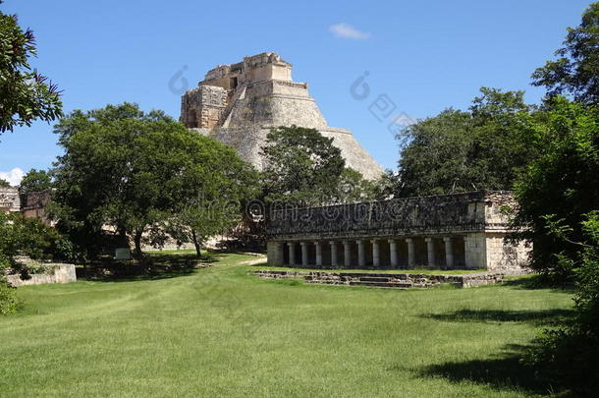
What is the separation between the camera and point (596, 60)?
2884cm

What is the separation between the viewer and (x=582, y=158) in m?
8.91

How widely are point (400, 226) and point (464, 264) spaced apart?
153 inches

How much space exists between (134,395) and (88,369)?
2110mm

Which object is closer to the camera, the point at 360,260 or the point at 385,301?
the point at 385,301

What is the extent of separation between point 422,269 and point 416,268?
4.11ft

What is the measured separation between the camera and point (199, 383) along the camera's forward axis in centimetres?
896

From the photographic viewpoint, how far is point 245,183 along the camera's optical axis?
164 ft

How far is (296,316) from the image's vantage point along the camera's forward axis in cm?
1641

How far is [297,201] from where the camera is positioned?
165 ft

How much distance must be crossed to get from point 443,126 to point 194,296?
94.8ft

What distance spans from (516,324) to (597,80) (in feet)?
63.1

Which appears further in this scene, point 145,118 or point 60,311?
point 145,118

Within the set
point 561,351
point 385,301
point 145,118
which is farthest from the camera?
point 145,118

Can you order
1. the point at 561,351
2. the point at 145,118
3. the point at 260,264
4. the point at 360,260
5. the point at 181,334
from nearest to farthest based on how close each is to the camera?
the point at 561,351, the point at 181,334, the point at 360,260, the point at 260,264, the point at 145,118

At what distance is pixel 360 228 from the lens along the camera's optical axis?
34.7 m

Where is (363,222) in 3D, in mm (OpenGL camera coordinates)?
(3400, -1246, -34562)

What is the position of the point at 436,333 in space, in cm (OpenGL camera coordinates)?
(265, -260, -1265)

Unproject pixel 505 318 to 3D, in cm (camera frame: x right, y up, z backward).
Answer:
(449, -261, -1426)

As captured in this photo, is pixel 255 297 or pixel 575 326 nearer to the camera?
pixel 575 326

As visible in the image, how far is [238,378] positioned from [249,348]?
252cm

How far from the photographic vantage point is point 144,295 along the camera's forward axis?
25.5 metres

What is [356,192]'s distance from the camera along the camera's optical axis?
52406 millimetres
